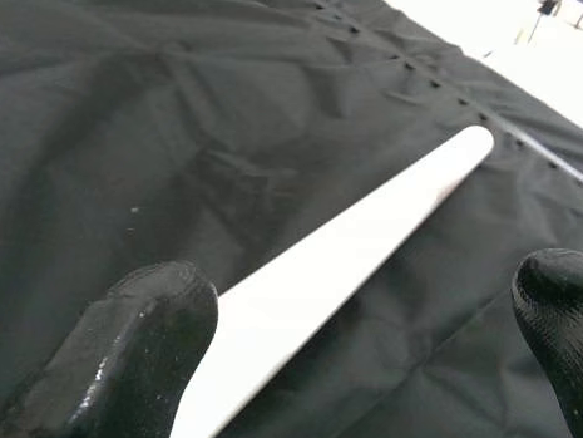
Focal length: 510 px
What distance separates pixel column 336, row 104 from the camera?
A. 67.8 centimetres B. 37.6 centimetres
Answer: B
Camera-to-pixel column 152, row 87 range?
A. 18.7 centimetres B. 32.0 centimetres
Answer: B
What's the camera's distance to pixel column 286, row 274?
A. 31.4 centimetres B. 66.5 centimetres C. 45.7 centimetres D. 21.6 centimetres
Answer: D
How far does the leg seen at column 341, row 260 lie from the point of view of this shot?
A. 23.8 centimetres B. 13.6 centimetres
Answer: A
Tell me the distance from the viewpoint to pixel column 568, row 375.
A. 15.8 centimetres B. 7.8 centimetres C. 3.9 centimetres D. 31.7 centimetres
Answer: B
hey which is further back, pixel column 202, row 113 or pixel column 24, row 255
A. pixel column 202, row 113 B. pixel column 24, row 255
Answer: A
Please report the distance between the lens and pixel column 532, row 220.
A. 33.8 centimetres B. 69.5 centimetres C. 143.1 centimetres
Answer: A
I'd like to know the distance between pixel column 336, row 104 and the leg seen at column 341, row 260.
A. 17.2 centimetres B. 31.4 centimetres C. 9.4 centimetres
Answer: A
